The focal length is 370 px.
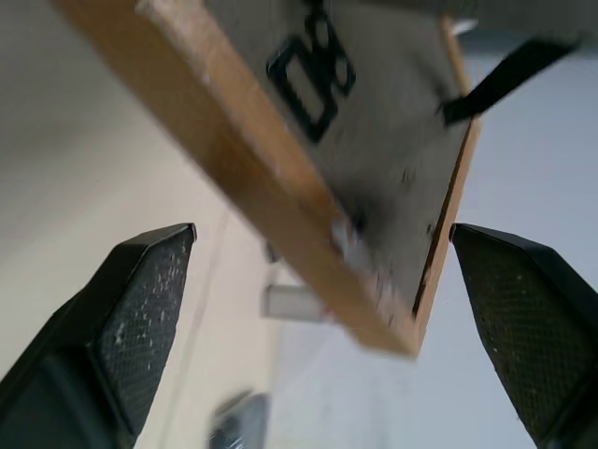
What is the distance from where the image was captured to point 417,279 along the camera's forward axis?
5.57 inches

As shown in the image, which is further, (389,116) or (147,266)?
(389,116)

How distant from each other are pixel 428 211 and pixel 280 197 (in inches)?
3.78

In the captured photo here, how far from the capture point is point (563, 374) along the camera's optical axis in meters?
0.063

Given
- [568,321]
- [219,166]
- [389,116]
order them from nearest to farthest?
[568,321] < [219,166] < [389,116]

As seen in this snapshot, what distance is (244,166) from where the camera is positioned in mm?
85

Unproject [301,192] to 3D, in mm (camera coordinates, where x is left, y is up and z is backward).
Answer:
(-2, 8, -88)

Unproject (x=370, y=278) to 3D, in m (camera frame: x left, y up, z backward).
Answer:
(-0.022, -0.015, -0.105)

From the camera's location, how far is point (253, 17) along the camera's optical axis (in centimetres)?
8.6

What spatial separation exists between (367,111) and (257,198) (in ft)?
0.202

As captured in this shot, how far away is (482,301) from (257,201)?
0.198ft

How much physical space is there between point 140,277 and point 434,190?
142 mm

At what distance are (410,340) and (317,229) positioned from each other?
6.0cm

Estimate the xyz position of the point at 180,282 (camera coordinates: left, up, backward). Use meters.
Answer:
(0.028, -0.015, -0.092)

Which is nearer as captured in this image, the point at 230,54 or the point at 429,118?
the point at 230,54

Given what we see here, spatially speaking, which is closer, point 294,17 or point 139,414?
point 139,414

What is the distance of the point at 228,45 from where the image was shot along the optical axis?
0.077 meters

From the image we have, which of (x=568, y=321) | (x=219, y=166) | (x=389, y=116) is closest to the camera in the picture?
(x=568, y=321)

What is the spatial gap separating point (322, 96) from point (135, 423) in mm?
92

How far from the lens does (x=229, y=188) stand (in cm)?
9.2

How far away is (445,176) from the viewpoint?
0.601 feet

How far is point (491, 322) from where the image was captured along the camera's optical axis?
0.085 metres

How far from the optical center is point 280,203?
89mm
